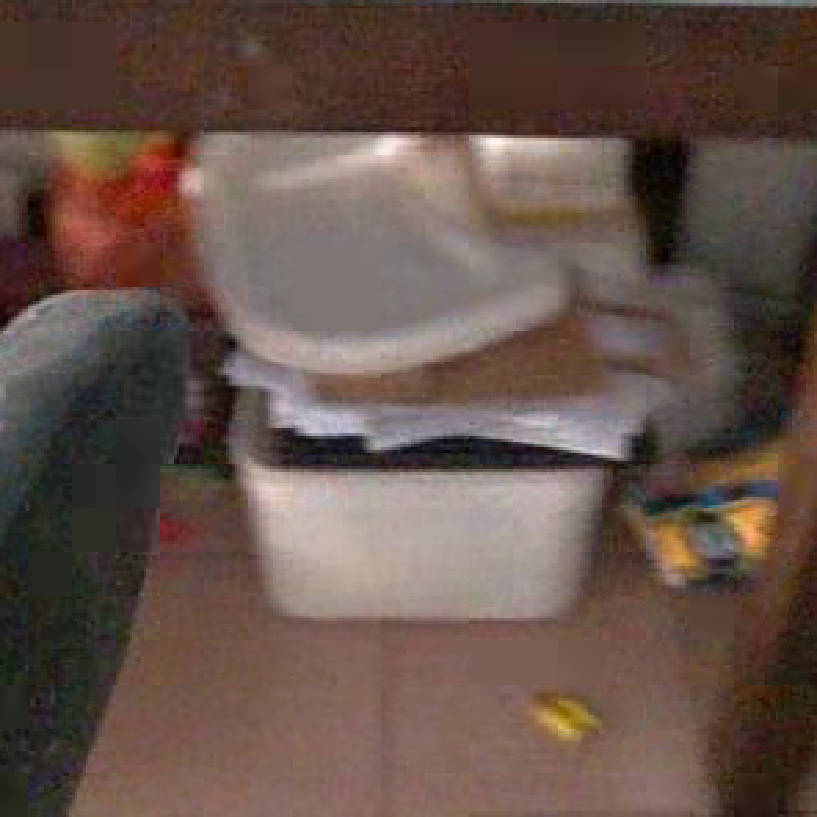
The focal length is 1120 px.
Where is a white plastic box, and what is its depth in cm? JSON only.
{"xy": [418, 534], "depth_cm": 99.3}
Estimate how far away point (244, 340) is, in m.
0.984
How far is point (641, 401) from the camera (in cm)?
95.6
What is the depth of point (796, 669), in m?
0.803
